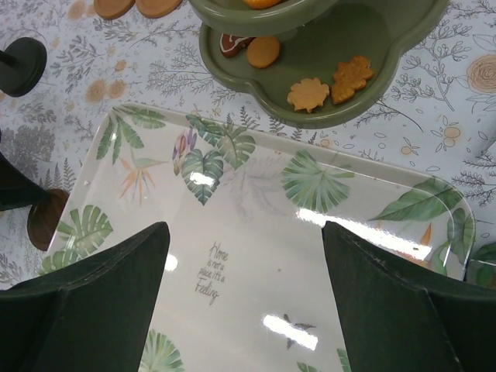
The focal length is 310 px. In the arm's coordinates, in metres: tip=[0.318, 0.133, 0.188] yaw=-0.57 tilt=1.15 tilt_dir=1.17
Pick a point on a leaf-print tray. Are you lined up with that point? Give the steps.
Leaf-print tray: pixel (245, 198)
Going straight down, the gripper lands at: (306, 248)
Gap right in the image ≈ -0.064 m
Gap up in the image ≈ 0.056 m
Image right, in the arm's axes = (cos(yaw), sin(yaw)) = (cos(-0.57), sin(-0.57)) = (0.842, -0.540)
Image up, in the arm's axes = (-sin(yaw), cos(yaw)) = (0.540, 0.842)
Move = gap right × image right + gap up × image up = -0.064 × (0.842, -0.540) + 0.056 × (0.540, 0.842) = (-0.024, 0.082) m
Goal = tip + move = (0.318, 0.133) + (-0.024, 0.082) = (0.294, 0.215) m
Distance to move = √((-0.024)² + 0.082²) = 0.085 m
Lined up (within 0.02 m)? 0.085 ≥ 0.02, so no
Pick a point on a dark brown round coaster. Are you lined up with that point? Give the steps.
Dark brown round coaster: pixel (43, 217)
Going straight down, the gripper lands at: (306, 248)
Gap right in the image ≈ -0.377 m
Gap up in the image ≈ 0.049 m
Image right, in the arm's axes = (cos(yaw), sin(yaw)) = (cos(-0.57), sin(-0.57)) = (0.842, -0.540)
Image up, in the arm's axes = (-sin(yaw), cos(yaw)) = (0.540, 0.842)
Move = gap right × image right + gap up × image up = -0.377 × (0.842, -0.540) + 0.049 × (0.540, 0.842) = (-0.291, 0.245) m
Goal = tip + move = (0.318, 0.133) + (-0.291, 0.245) = (0.027, 0.378) m
Distance to move = √((-0.291)² + 0.245²) = 0.380 m
Lined up (within 0.02 m)? 0.380 ≥ 0.02, so no
